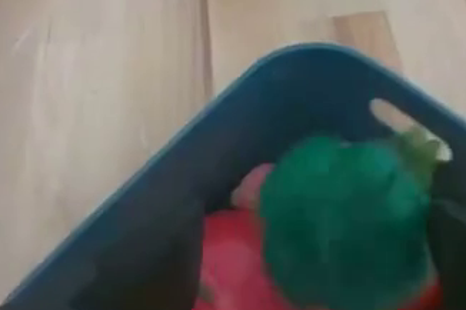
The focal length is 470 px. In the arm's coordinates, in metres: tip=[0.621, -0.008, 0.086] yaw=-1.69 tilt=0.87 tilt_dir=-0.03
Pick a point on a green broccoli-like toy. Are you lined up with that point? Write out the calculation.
Green broccoli-like toy: at (342, 225)
Going straight down, the gripper lands at: (325, 223)
Offset right in the image ≈ 0.004 m
Offset up in the image ≈ -0.001 m
Image right, in the arm's axes = (cos(yaw), sin(yaw)) = (cos(-1.69), sin(-1.69)) = (-0.119, -0.993)
Image up, in the arm's axes = (-sin(yaw), cos(yaw)) = (0.993, -0.119)
Move = offset right · image right + offset up · image up = 0.004 · (-0.119, -0.993) + (-0.001) · (0.993, -0.119) = (-0.001, -0.004) m
New position = tip + move = (0.621, -0.008) + (-0.001, -0.004) = (0.620, -0.012) m
Length of the move = √((-0.001)² + (-0.004)²) = 0.004 m
Lined up (within 0.02 m)? 0.004 < 0.02, so yes
